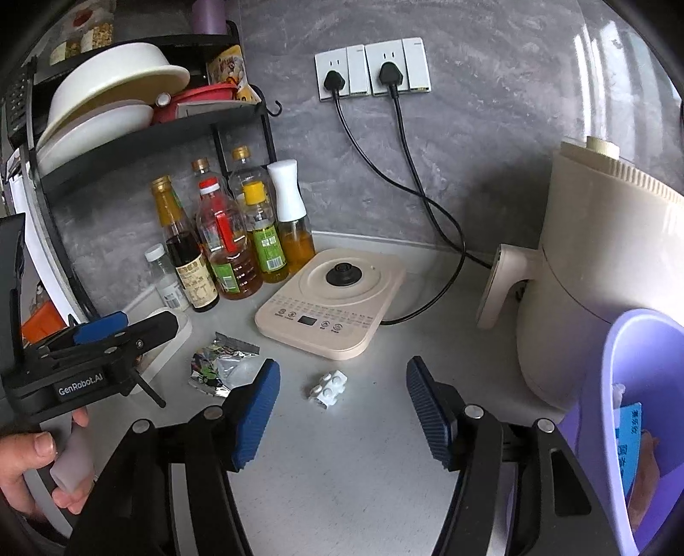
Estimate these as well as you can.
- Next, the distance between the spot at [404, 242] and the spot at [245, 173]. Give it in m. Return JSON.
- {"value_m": 0.329}
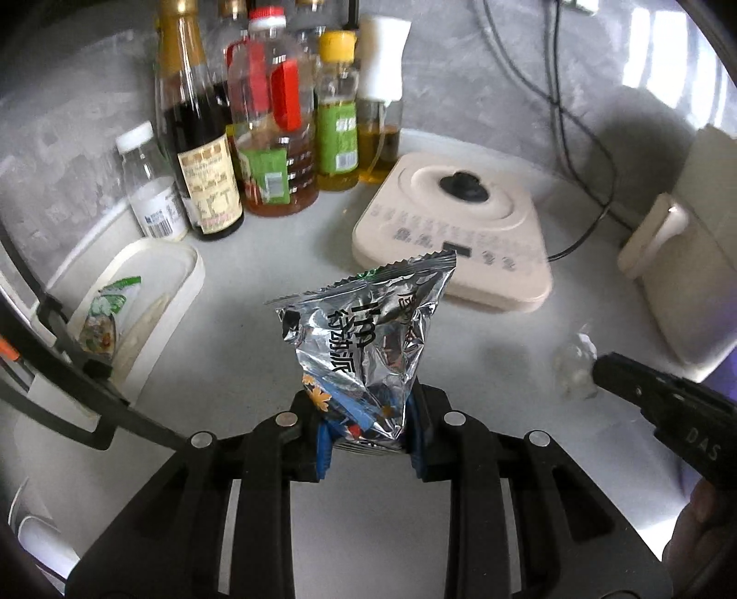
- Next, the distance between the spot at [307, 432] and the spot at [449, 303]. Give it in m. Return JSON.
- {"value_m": 0.167}
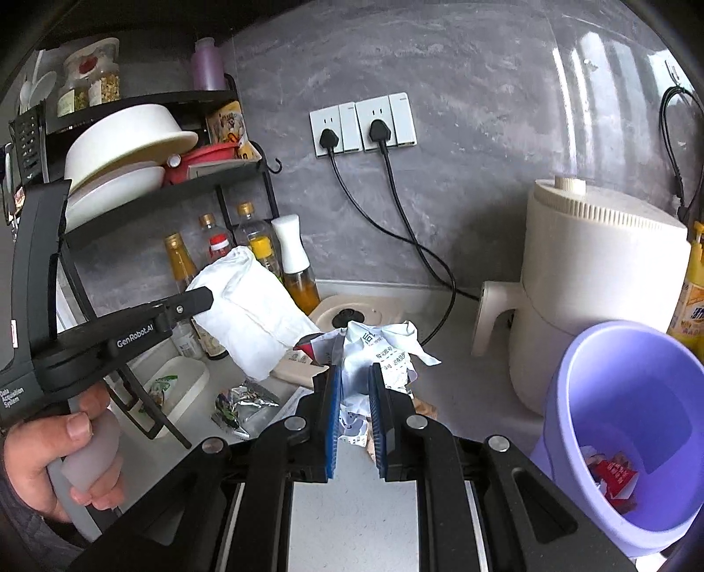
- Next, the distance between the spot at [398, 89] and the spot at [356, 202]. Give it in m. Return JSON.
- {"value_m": 0.215}
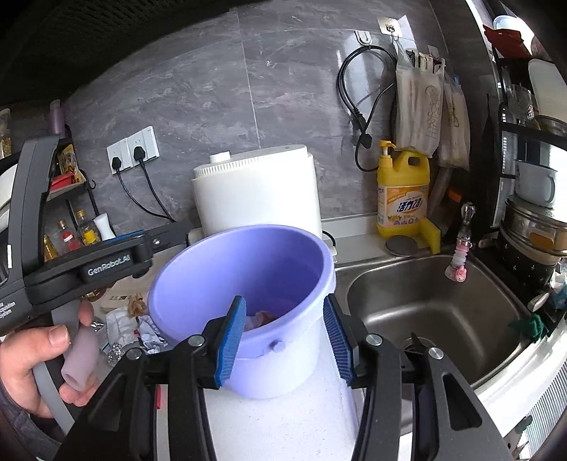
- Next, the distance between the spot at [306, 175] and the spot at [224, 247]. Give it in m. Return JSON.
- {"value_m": 0.154}
